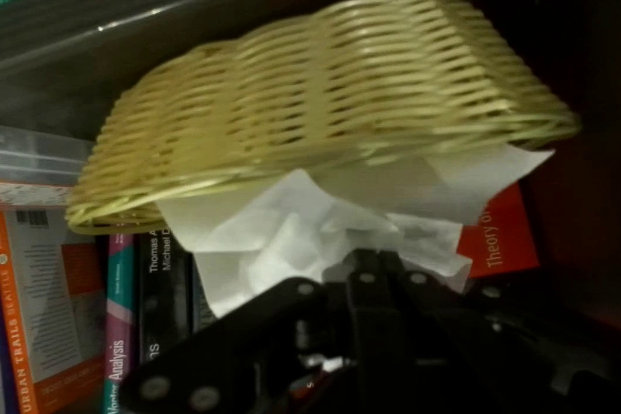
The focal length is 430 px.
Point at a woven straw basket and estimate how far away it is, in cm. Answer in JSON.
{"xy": [378, 81], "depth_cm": 13.7}
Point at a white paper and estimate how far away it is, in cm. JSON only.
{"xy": [271, 231], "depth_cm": 15.9}
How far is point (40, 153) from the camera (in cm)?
23.6
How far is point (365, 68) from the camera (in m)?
0.142
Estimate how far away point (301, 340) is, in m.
0.120
